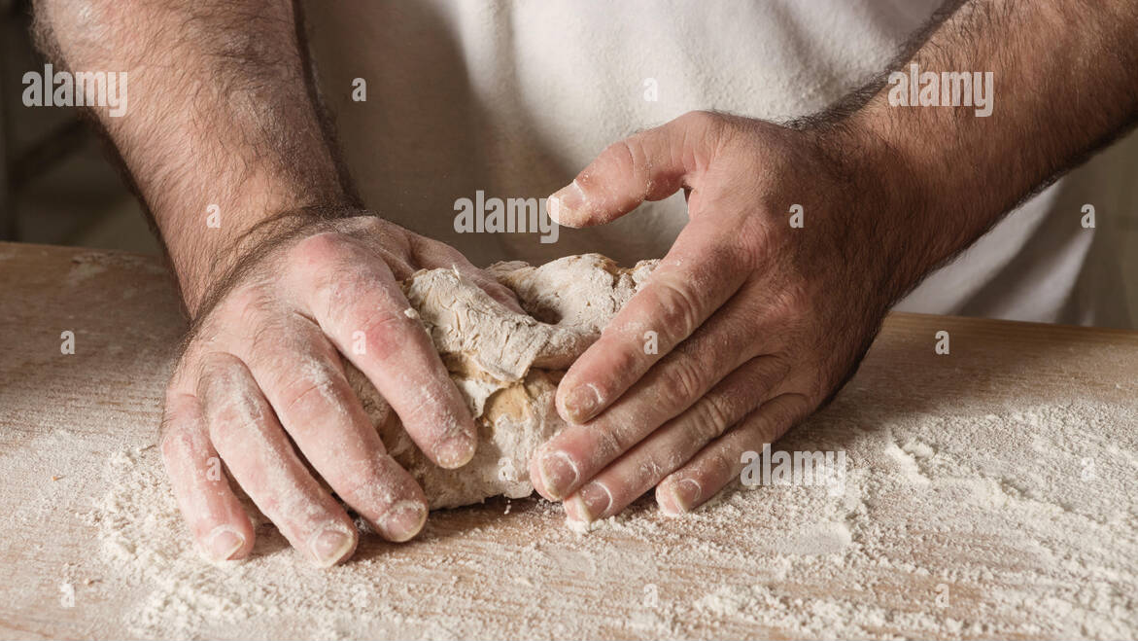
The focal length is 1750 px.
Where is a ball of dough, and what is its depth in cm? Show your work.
Position in the image: (502, 362)
Edge pixels: (419, 483), (586, 253)
Apparent size = √((586 - 419)² + (483 - 253)²) = 284 px
True size ≈ 12.0 cm
Distance from the camera = focal length · true size / apparent size = 1750 · 12.0 / 284 = 73.9 cm
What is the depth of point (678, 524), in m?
0.733
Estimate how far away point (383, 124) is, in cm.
101.8
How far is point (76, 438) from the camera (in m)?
0.781
